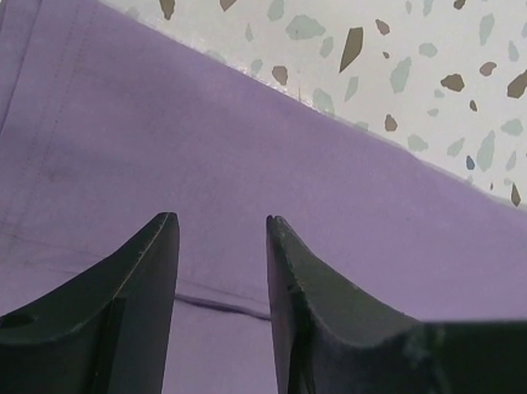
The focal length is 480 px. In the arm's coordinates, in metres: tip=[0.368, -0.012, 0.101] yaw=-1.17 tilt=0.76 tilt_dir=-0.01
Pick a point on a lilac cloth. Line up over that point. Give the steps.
Lilac cloth: at (89, 125)
Spot straight below the gripper: (161, 166)
Gap right in the picture ≈ -0.033 m
Gap up in the picture ≈ 0.022 m
Picture right, in the arm's axes = (cos(yaw), sin(yaw)) = (cos(-1.17), sin(-1.17)) = (0.390, -0.921)
Picture up, in the arm's axes = (-sin(yaw), cos(yaw)) = (0.921, 0.390)
Move = gap right × picture right + gap up × picture up = -0.033 × (0.390, -0.921) + 0.022 × (0.921, 0.390) = (0.007, 0.039) m
New position = tip + move = (0.368, -0.012) + (0.007, 0.039) = (0.375, 0.027) m
Length of the move = √(0.007² + 0.039²) = 0.040 m
Lined up before moving (within 0.02 m)? 0.040 ≥ 0.02, so no
